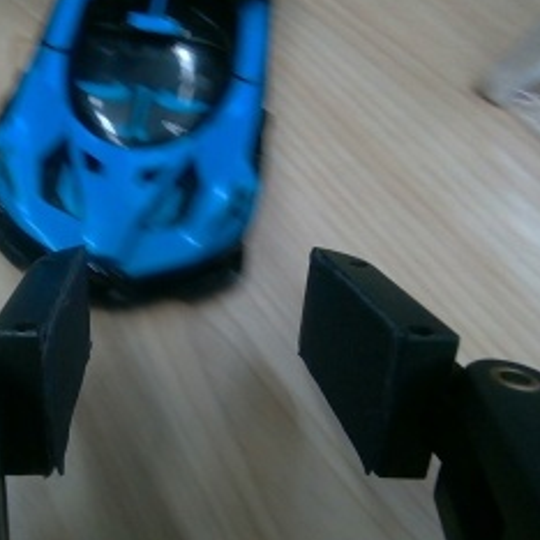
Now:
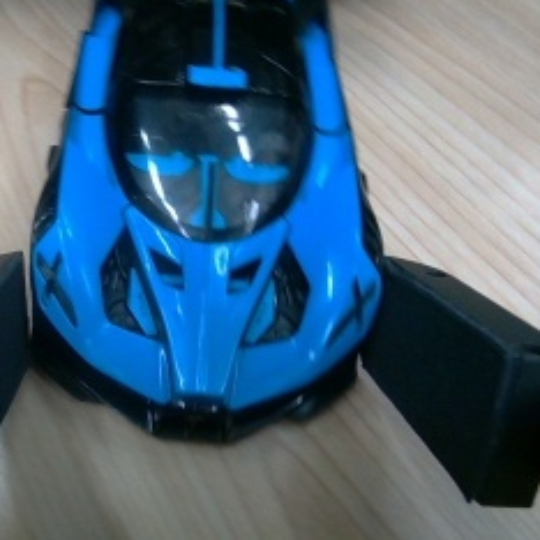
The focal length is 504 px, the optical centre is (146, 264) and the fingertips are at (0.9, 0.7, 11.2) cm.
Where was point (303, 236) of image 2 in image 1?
[207, 153]
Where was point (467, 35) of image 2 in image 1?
[402, 16]
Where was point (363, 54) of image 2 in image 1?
[309, 29]
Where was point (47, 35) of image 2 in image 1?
[35, 4]
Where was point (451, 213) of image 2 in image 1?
[367, 156]
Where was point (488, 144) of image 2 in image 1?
[405, 104]
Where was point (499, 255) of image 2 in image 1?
[404, 189]
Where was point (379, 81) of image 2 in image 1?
[320, 51]
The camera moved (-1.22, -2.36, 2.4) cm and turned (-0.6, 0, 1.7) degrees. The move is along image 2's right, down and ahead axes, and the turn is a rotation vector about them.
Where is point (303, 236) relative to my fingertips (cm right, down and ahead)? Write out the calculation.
Same point in image 1: (207, 153)
Lens distortion: small
Without the rotation = (207, 153) rotated by (0.6, 0, -1.7) degrees = (204, 146)
Shift in x = 204 - 303 = -99 px
Pixels from centre = 204 - 146 = 58 px
Depth = (focal length * move right - pixels from centre * move ahead) / shift = (504 * (-1.22) - 58 * 2.4) / (-99) = (-614.88 - 139.2) / (-99) = -754.08 / (-99) = 7.6 cm
Right of the camera = (x - centre x) * depth / focal length = (303 - 146) * 7.6 / 504 = 2.4 cm
Down from the camera = (y - centre y) * depth / focal length = (236 - 264) * 7.6 / 504 = -0.4 cm
Offset = (right, down, depth) - fingertips = (2.4, -0.4, 7.6) - (0.9, 0.7, 11.2) = (1.5, -1.1, -3.6) cm
If I closed now, would that point be between the fingertips? no
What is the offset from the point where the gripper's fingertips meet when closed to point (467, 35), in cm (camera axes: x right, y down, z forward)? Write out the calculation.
Same point in image 1: (402, 16)
Lens distortion: small
Without the rotation = (402, 16) rotated by (0.6, 0, -1.7) degrees = (396, 2)
Shift in x = 396 - 467 = -71 px
Pixels from centre = 396 - 146 = 250 px
Depth = (focal length * move right - pixels from centre * move ahead) / shift = (504 * (-1.22) - 250 * 2.4) / (-71) = (-614.88 - 600) / (-71) = -1214.88 / (-71) = 17.1 cm
Right of the camera ~ 11.0 cm
Down from the camera ~ -7.9 cm
Offset = (right, down, depth) - fingertips = (11.0, -7.9, 17.1) - (0.9, 0.7, 11.2) = (10.1, -8.6, 5.9) cm
If I closed now, would that point be between the fingertips? no
